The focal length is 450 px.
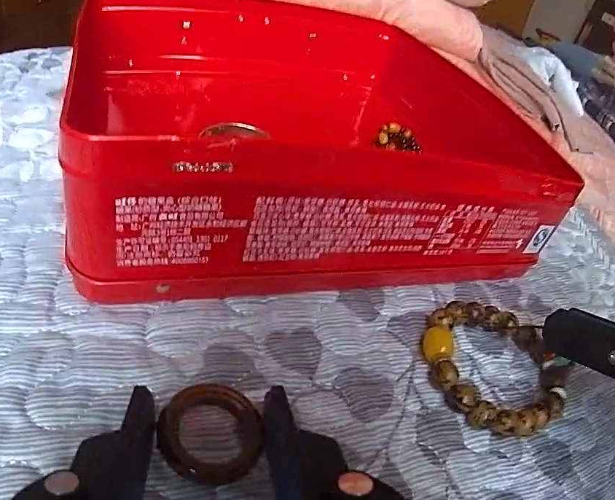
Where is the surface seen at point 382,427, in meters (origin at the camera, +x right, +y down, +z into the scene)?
(0.028, 0.060, 0.146)

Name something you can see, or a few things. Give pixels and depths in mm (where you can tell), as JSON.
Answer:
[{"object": "open red tin", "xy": [302, 223], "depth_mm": 153}, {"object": "yellow bead", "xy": [439, 342], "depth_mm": 172}, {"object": "dark brown wooden bangle", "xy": [210, 432]}]

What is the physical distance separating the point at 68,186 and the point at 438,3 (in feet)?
3.220

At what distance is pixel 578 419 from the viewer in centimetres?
17.6

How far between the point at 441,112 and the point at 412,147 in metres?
0.079

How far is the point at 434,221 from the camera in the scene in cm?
17.7

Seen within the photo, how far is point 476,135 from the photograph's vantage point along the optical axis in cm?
28.4

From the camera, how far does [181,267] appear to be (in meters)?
0.148

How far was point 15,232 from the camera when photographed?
15.9 cm

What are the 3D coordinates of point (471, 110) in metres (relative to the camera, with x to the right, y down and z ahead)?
(0.116, -0.095, 0.284)

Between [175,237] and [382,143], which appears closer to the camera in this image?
[175,237]

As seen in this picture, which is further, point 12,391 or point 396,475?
point 396,475

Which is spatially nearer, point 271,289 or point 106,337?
point 106,337

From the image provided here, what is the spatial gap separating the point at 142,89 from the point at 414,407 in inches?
10.37

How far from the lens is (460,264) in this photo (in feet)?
0.681

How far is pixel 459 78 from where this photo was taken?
28.9 cm

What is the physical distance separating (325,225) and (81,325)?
9.2cm

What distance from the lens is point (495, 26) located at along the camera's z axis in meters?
3.016
